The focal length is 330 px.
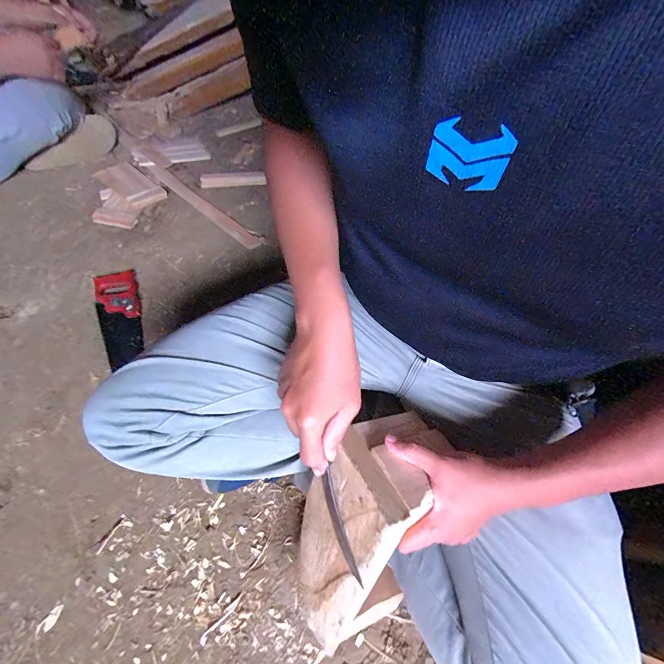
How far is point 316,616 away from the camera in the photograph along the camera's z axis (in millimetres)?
401

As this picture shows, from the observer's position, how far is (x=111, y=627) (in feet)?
1.57

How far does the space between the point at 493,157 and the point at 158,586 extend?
0.67 metres

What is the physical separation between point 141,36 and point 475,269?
1.38 metres

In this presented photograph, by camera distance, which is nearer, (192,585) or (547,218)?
(547,218)

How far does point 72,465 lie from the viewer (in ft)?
1.94

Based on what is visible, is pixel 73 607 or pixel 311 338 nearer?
pixel 311 338

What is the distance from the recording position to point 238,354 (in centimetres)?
39.7

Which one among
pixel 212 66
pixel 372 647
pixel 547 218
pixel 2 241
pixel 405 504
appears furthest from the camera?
pixel 212 66

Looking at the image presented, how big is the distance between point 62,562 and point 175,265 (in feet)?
1.94

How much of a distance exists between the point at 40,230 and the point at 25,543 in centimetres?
74.4

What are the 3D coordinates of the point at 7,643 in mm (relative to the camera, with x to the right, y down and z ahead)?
(-464, 446, 472)

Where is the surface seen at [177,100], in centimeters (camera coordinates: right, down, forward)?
(-49.6, -74.3, 105.9)

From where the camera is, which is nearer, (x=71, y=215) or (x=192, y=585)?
(x=192, y=585)

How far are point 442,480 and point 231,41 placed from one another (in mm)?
1495

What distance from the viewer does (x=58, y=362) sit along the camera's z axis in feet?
2.22

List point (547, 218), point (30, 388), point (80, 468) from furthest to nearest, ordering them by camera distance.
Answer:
point (30, 388), point (80, 468), point (547, 218)

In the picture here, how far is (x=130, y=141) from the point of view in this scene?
3.167 ft

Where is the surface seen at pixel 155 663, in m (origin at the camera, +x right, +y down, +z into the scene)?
(-0.243, 0.457, 0.454)

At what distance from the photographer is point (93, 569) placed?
1.685 feet

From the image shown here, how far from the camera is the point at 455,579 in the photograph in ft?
1.18

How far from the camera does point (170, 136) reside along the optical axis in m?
1.02

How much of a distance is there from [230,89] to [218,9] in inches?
10.23
